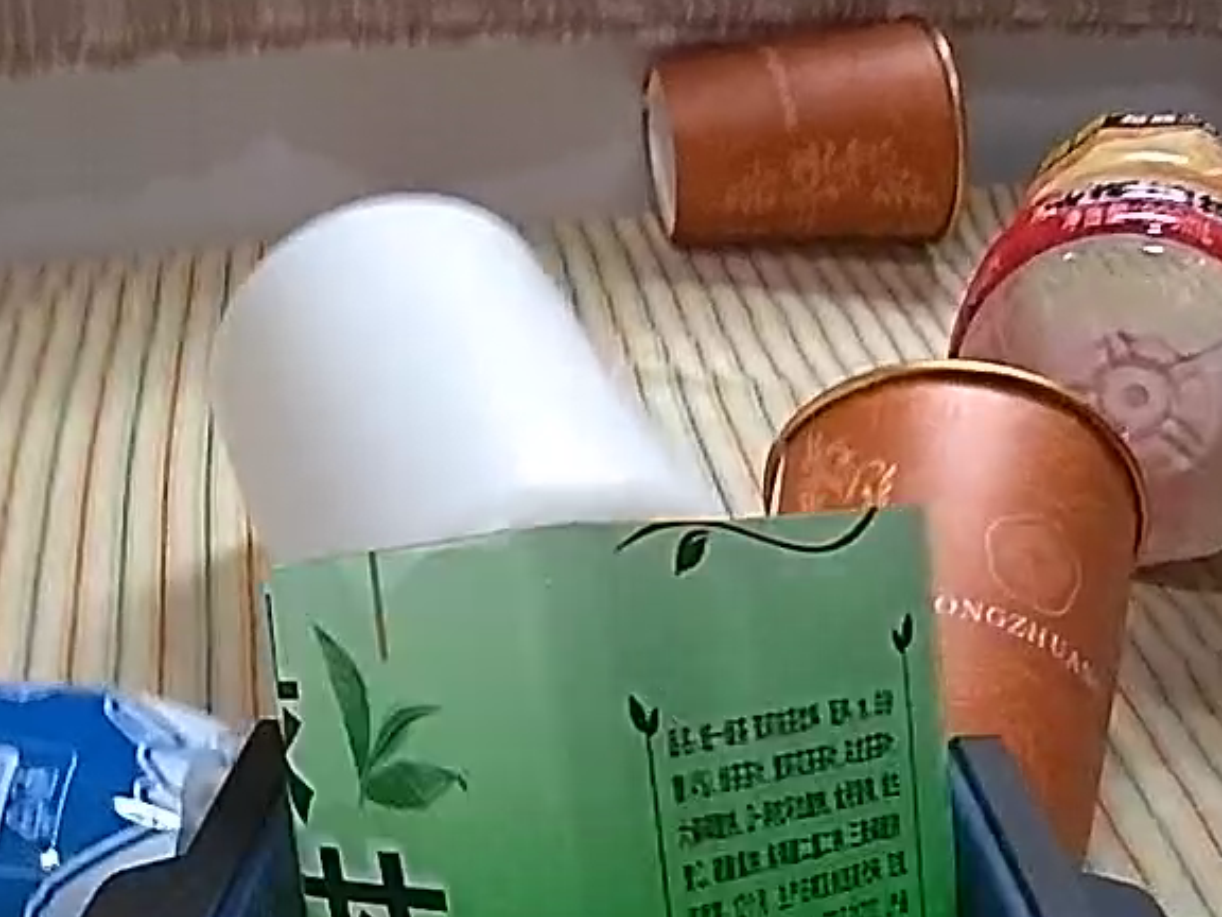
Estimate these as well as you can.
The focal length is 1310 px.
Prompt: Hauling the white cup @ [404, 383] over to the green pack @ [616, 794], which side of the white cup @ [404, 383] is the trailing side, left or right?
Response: left

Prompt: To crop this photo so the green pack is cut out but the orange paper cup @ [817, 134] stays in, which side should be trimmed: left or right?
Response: left

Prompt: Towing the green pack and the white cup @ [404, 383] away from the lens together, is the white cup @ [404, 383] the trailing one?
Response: no

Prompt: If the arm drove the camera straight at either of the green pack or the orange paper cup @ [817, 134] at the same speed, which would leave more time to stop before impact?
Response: the orange paper cup

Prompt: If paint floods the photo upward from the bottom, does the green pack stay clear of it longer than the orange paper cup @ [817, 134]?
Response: no

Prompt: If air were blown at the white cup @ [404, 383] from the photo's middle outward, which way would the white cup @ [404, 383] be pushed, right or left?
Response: left

